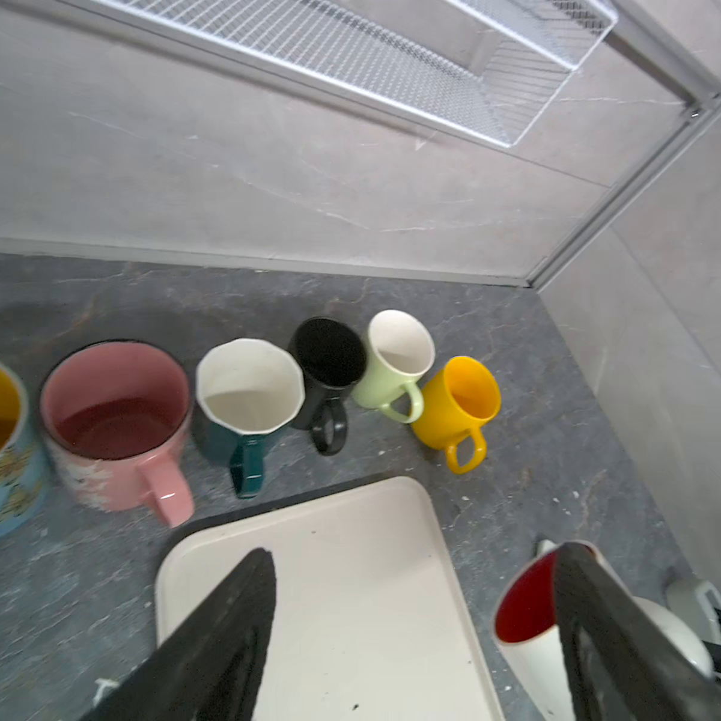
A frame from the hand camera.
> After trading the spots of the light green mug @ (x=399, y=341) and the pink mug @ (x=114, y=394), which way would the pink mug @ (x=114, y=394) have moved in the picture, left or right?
Right.
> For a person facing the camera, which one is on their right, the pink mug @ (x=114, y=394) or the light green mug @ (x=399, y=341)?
The pink mug.
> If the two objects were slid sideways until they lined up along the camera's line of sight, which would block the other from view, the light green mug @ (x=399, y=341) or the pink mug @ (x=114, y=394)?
The pink mug.
